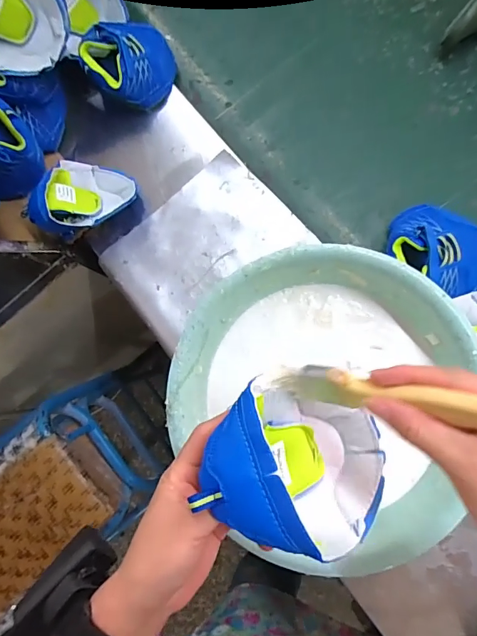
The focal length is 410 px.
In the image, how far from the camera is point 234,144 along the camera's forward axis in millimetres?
600

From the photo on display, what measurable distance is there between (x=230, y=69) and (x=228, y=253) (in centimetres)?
29.9

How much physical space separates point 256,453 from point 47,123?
594 mm

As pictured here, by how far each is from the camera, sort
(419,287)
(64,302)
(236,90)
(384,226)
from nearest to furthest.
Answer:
1. (419,287)
2. (384,226)
3. (236,90)
4. (64,302)

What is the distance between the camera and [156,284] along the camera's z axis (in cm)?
56.3

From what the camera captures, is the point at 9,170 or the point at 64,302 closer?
the point at 9,170

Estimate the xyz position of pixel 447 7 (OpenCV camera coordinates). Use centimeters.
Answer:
(29.7, -44.1, 58.7)

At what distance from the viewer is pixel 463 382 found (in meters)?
0.224

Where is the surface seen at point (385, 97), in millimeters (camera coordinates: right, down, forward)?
(202, -304, 570)

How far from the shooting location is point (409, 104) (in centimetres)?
56.4

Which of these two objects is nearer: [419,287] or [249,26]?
[419,287]

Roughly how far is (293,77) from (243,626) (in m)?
0.799

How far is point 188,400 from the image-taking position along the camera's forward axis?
1.432 ft

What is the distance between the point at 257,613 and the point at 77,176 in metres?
0.700

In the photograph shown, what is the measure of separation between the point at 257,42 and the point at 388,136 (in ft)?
0.851

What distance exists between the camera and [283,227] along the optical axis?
0.558 m

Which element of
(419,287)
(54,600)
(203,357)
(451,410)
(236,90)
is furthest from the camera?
(236,90)

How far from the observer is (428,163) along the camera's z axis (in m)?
0.554

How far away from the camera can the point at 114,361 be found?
1.085 metres

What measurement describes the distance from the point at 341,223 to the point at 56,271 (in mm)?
416

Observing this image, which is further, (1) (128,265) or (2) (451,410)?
(1) (128,265)

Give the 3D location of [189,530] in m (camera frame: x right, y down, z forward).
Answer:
(-0.033, 0.143, 0.278)

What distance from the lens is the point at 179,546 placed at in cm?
27.3
